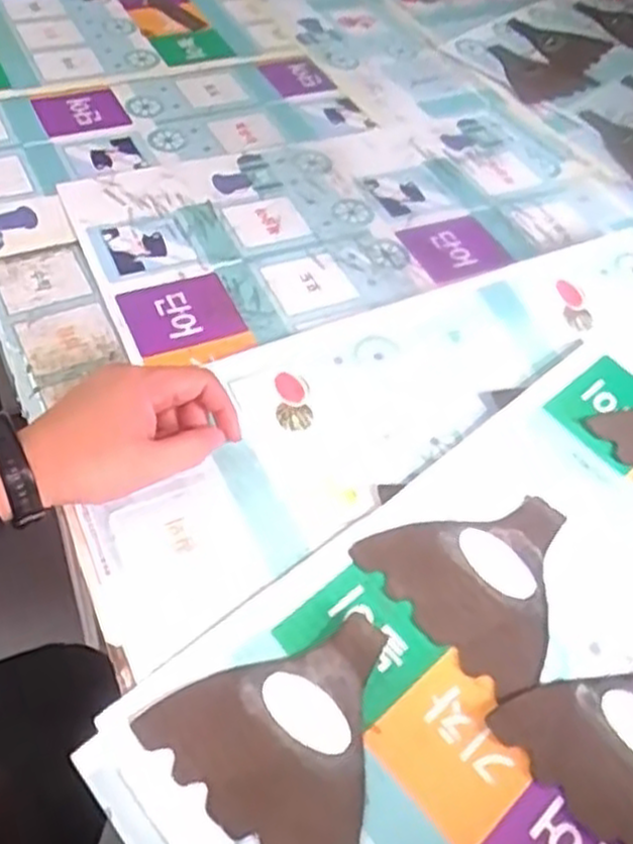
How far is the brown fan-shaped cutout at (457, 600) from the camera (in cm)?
46.1
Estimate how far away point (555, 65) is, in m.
0.906
